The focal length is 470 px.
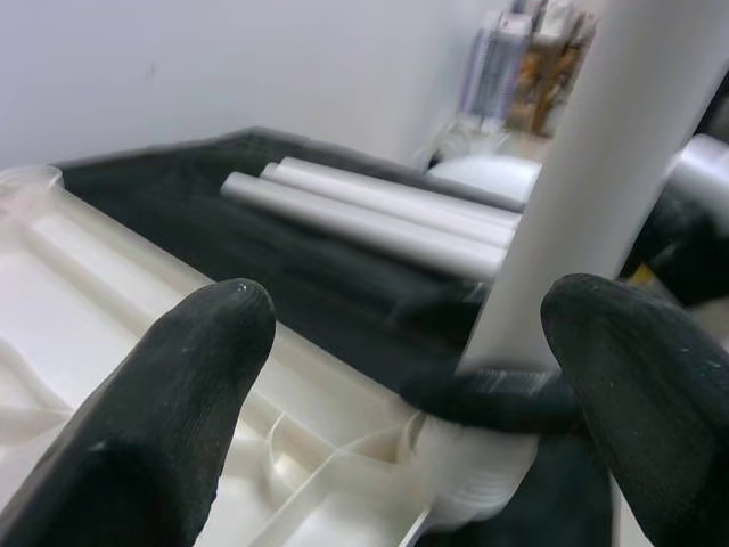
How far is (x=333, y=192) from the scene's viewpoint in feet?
1.79

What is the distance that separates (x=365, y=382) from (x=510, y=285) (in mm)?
157

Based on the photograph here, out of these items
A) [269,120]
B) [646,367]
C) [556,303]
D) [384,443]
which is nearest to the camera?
[646,367]

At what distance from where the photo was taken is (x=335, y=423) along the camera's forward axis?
0.879 feet

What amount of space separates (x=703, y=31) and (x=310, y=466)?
243mm

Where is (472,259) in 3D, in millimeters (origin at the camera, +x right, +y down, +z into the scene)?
(94, -11, 432)

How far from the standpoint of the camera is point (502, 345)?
16.6cm

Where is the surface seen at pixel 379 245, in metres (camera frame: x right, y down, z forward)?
(0.008, -0.025, 0.461)

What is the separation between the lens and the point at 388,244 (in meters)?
0.46

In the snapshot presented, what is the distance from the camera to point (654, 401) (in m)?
0.07

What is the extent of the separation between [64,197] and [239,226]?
0.16 metres

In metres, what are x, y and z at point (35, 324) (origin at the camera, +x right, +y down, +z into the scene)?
(-0.225, 0.036, 0.302)

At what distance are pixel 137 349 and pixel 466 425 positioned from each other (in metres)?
0.13

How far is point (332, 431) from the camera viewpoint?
264mm

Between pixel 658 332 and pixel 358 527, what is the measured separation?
7.68 inches

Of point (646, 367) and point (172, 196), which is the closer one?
point (646, 367)

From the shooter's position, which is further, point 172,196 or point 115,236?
point 172,196

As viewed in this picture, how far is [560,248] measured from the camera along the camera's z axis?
151 millimetres

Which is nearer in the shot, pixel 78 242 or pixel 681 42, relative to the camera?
pixel 681 42

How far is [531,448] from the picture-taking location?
0.18m

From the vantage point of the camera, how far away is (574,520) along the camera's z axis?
0.817 ft

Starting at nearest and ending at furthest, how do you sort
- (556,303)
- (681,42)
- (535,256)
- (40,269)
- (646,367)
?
1. (646,367)
2. (556,303)
3. (681,42)
4. (535,256)
5. (40,269)

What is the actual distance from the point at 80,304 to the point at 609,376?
0.35 m
